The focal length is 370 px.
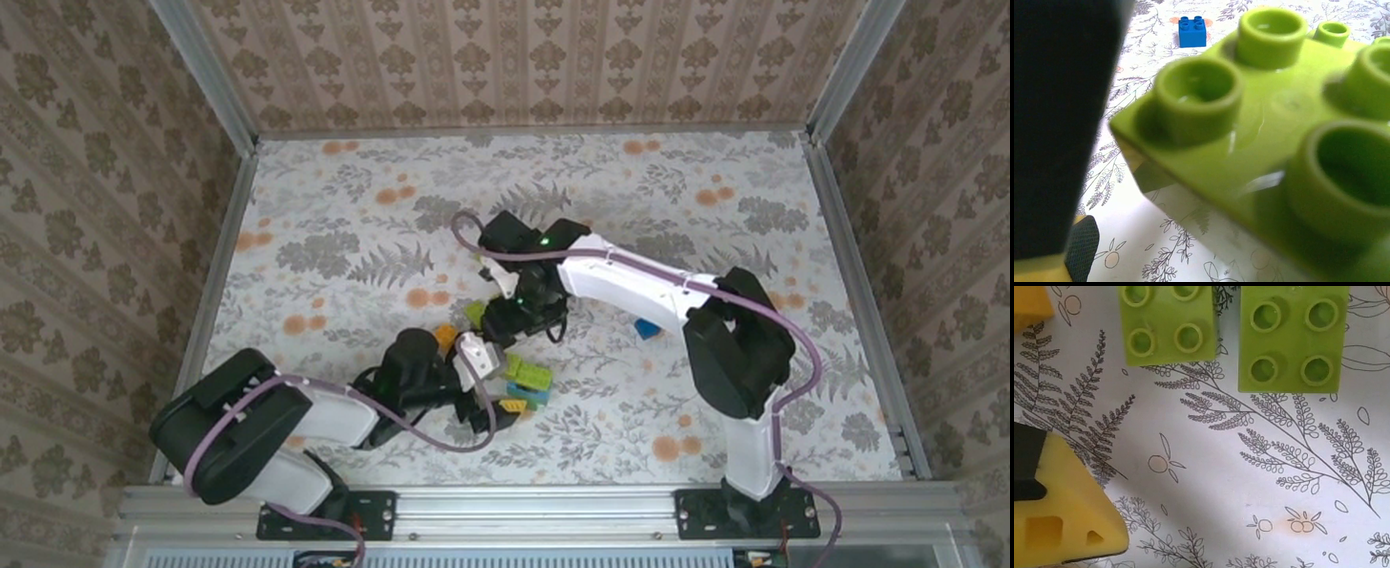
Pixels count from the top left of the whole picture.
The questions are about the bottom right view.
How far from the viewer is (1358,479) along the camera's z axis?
0.488 feet

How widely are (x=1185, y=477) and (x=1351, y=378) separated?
73 mm

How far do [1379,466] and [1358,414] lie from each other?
22mm

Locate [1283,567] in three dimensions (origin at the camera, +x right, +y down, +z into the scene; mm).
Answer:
(35, 61, 162)

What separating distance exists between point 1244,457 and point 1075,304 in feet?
0.299

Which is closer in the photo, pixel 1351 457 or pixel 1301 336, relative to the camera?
pixel 1301 336

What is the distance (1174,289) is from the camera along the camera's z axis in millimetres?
121

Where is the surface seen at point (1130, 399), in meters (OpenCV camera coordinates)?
(-0.030, -0.011, 0.153)

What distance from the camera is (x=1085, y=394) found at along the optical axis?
0.511 feet

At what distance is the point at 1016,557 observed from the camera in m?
0.086

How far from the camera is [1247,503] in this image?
0.517 ft

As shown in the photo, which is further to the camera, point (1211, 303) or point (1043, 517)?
point (1211, 303)

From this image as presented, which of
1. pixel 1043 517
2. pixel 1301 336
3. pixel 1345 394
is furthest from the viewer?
pixel 1345 394

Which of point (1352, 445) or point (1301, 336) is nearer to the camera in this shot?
point (1301, 336)

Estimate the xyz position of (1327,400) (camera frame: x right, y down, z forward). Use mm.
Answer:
(46, -10, 143)

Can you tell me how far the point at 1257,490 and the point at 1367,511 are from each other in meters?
0.043

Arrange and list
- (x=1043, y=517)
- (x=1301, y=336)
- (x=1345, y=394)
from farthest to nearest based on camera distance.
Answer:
(x=1345, y=394)
(x=1301, y=336)
(x=1043, y=517)

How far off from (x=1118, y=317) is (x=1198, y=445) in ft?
0.196

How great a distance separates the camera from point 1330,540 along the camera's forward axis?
0.156 metres

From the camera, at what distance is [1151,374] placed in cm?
15.0

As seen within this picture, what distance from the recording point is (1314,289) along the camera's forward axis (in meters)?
0.117

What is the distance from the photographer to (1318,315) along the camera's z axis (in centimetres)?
11.9
